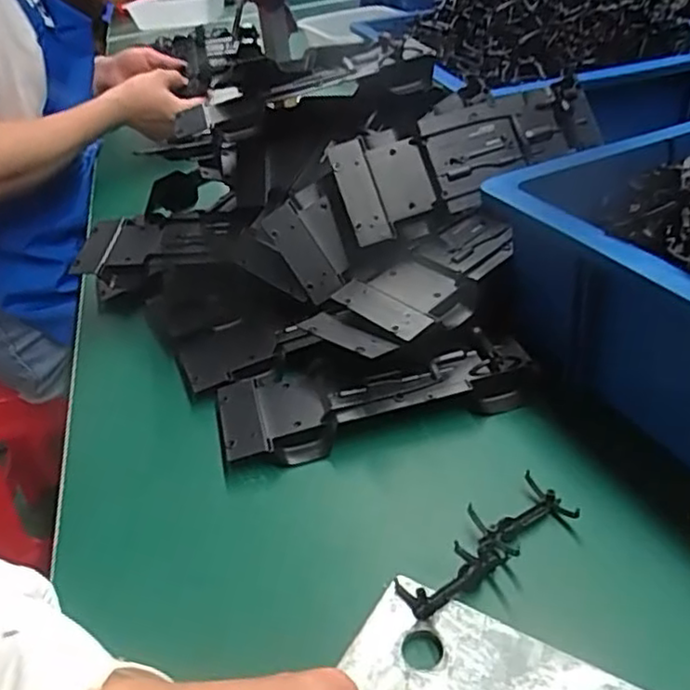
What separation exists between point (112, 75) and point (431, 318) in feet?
2.573

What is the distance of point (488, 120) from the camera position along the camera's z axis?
0.472 metres

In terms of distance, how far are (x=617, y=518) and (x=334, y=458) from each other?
0.513 feet

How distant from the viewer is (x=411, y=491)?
0.369m

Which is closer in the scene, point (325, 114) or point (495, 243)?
point (495, 243)

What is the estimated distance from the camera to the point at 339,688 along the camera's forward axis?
198 mm

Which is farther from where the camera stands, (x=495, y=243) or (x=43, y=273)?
(x=43, y=273)

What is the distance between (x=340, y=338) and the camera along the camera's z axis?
0.415m

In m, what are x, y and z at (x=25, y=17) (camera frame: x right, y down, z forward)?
(-0.378, -0.388, 0.784)

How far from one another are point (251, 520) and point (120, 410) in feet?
0.487

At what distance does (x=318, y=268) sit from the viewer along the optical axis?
47.3 cm

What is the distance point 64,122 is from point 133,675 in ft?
2.492

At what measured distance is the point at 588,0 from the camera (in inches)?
28.08

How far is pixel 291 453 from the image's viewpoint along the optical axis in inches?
15.47

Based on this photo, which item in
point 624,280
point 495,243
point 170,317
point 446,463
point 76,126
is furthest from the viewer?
point 76,126

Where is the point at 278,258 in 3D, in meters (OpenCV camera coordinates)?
(-0.048, -0.063, 0.482)

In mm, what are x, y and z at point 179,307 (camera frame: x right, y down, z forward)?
(-131, -30, 523)

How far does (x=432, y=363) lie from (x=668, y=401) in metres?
0.136

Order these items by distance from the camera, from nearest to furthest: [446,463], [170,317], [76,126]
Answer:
[446,463] → [170,317] → [76,126]

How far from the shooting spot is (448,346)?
42.4 centimetres

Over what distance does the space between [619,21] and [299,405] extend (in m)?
0.557

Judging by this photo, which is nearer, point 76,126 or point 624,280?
point 624,280

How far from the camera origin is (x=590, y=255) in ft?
1.114
